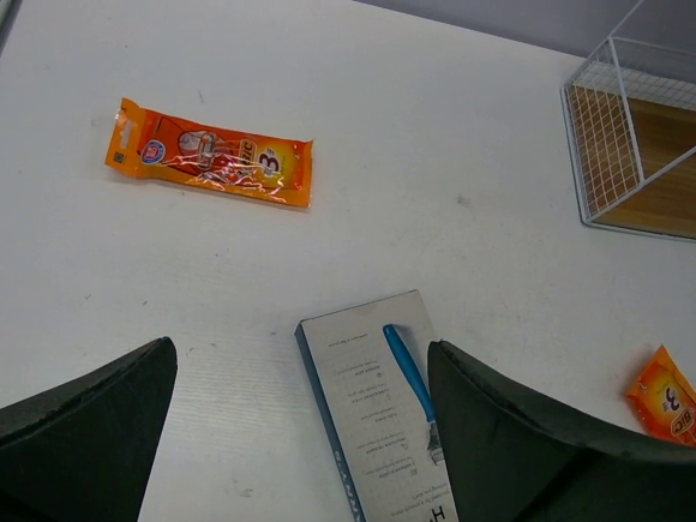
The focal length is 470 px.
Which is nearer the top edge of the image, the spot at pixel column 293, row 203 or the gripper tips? The spot at pixel column 293, row 203 is closer to the top edge than the gripper tips.
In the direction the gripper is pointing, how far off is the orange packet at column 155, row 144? Looks like 290 mm.
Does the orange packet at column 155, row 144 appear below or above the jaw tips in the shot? In the shot, the orange packet at column 155, row 144 is above the jaw tips.
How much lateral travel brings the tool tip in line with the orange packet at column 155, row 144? 148 mm left.
